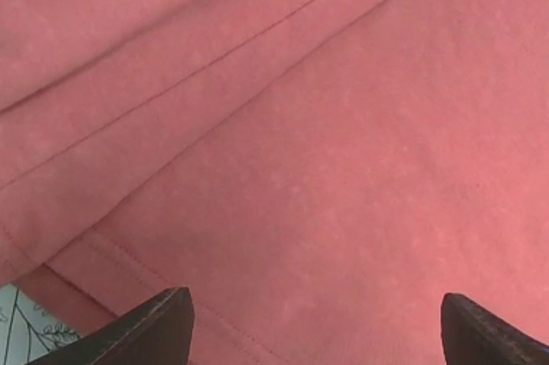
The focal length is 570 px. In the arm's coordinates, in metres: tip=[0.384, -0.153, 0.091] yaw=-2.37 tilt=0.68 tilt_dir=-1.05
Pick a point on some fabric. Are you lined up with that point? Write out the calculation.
Fabric: at (325, 108)
Going straight down, the gripper lands at: (281, 245)
Gap right in the image ≈ 0.016 m
Gap up in the image ≈ 0.050 m
Image right, in the arm's axes = (cos(yaw), sin(yaw)) = (cos(-2.37), sin(-2.37)) = (-0.717, -0.697)
Image up, in the arm's axes = (-sin(yaw), cos(yaw)) = (0.697, -0.717)
Move = gap right × image right + gap up × image up = 0.016 × (-0.717, -0.697) + 0.050 × (0.697, -0.717) = (0.023, -0.047) m
Target = tip + move = (0.384, -0.153) + (0.023, -0.047) = (0.407, -0.200) m
Length of the move = √(0.023² + (-0.047)²) = 0.052 m
Lined up (within 0.02 m)? 0.052 ≥ 0.02, so no
